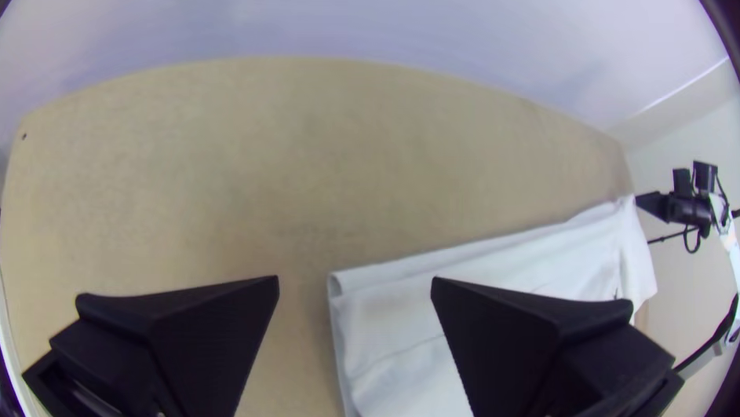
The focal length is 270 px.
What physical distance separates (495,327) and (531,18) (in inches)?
17.48

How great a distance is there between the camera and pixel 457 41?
0.34 metres

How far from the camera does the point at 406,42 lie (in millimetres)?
329

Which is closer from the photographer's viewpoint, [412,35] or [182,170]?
[182,170]

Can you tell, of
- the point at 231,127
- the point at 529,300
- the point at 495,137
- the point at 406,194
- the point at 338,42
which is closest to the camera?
the point at 529,300

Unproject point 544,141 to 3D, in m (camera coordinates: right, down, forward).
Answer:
(0.225, -0.086, 0.289)

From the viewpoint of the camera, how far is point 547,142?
293 mm

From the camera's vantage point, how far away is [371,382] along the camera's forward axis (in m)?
0.14

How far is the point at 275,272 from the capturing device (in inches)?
5.62

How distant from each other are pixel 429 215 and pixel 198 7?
0.32 meters

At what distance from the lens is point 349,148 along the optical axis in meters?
0.18

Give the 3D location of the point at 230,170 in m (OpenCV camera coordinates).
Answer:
(-0.084, -0.023, 0.148)

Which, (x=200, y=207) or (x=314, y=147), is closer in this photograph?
(x=200, y=207)

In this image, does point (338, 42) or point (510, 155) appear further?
point (338, 42)

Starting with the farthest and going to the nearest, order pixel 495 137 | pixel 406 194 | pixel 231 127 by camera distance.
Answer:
pixel 495 137, pixel 406 194, pixel 231 127

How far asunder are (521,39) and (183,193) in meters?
0.49

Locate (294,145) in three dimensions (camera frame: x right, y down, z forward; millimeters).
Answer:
(-48, -41, 167)

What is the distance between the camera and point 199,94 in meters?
0.15

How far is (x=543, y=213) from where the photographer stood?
0.812ft

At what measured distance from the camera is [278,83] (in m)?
0.17

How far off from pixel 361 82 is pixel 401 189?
0.310 feet

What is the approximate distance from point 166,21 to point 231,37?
90mm
